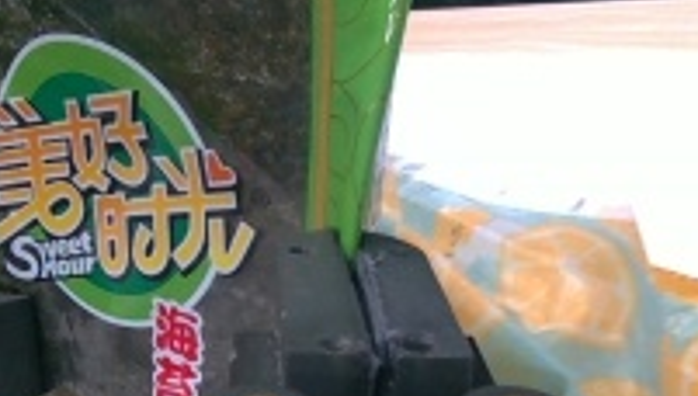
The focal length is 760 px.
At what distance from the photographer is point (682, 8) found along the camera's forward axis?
0.484 meters

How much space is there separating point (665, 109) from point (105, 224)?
33.2cm

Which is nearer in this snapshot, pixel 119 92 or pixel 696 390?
pixel 119 92

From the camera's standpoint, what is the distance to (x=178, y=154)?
0.117m

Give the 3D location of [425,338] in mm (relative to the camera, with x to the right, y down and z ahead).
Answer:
(8, 15, 80)

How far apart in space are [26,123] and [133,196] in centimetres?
2.5

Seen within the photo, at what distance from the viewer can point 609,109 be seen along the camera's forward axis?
1.341 ft

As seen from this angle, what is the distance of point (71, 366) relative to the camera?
142mm

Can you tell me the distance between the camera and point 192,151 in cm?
11.6

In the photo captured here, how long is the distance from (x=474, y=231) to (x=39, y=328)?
0.466ft

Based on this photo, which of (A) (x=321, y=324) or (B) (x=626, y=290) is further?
(B) (x=626, y=290)

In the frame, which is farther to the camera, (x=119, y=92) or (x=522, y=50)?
(x=522, y=50)

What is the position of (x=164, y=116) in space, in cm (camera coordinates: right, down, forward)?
(-2.9, -1.3, 11.6)

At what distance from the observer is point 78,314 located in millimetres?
137

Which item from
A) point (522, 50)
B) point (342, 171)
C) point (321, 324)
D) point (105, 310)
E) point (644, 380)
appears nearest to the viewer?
point (321, 324)

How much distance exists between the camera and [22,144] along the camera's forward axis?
130 millimetres

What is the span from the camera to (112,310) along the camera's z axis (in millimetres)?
132

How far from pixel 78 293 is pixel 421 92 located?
40.0 cm

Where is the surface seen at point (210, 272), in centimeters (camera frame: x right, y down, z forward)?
(-2.3, 1.2, 12.0)

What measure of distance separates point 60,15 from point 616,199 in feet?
0.946

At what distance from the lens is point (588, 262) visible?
0.220 m

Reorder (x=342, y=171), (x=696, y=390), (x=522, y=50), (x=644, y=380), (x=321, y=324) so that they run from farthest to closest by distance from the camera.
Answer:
(x=522, y=50), (x=696, y=390), (x=644, y=380), (x=342, y=171), (x=321, y=324)
